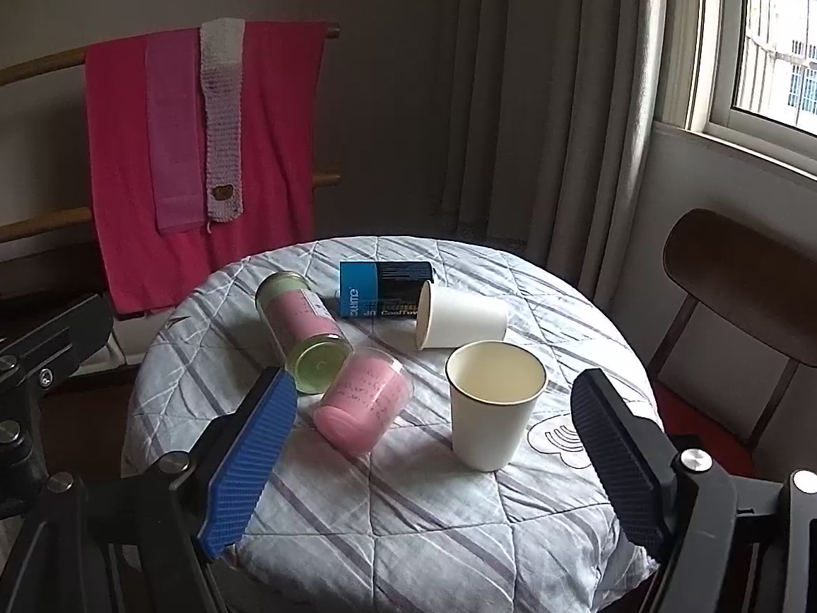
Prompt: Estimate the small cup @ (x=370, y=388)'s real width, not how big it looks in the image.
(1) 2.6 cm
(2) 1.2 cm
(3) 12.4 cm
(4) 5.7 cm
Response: (4)

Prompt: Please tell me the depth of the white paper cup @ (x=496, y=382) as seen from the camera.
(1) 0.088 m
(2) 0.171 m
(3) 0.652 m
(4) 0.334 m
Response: (4)

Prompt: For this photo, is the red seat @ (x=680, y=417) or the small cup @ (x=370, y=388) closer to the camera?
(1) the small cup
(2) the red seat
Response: (1)

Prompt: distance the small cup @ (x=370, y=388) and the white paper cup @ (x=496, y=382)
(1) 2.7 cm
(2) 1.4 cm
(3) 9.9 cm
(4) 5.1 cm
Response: (3)

